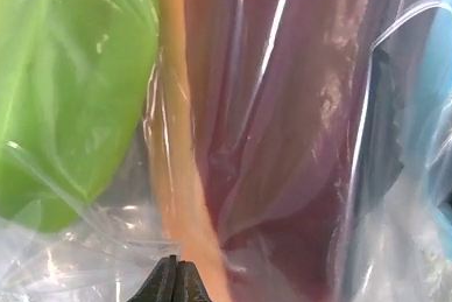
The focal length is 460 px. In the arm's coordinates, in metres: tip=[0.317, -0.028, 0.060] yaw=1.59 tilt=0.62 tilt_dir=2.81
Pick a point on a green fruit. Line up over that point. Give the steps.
Green fruit: pixel (59, 74)
Where the gripper would land: (156, 223)
Error right in the image ≈ -0.035 m
Error up in the image ≈ 0.061 m
Image right, in the arm's axes = (cos(yaw), sin(yaw)) = (cos(1.59), sin(1.59)) = (-0.019, 1.000)
Image up, in the arm's axes = (-sin(yaw), cos(yaw)) = (-1.000, -0.019)
Move = error right × image right + error up × image up = -0.035 × (-0.019, 1.000) + 0.061 × (-1.000, -0.019) = (-0.060, -0.036) m
Goal = tip + move = (0.317, -0.028) + (-0.060, -0.036) = (0.257, -0.064) m
Length of the move = √((-0.060)² + (-0.036)²) = 0.070 m
Already lined up (within 0.02 m)? 0.070 ≥ 0.02, so no
